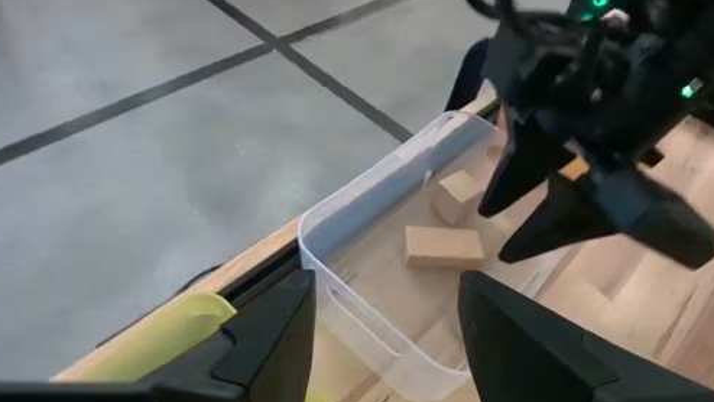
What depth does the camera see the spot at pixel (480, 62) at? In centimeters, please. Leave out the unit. 54.6
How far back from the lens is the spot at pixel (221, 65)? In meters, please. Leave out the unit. 1.904
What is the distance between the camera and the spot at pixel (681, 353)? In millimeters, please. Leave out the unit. 348
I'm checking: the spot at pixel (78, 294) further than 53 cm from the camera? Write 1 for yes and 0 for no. 1
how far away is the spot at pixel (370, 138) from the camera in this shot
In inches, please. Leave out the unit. 67.7
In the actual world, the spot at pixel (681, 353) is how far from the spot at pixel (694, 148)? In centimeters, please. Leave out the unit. 27.6
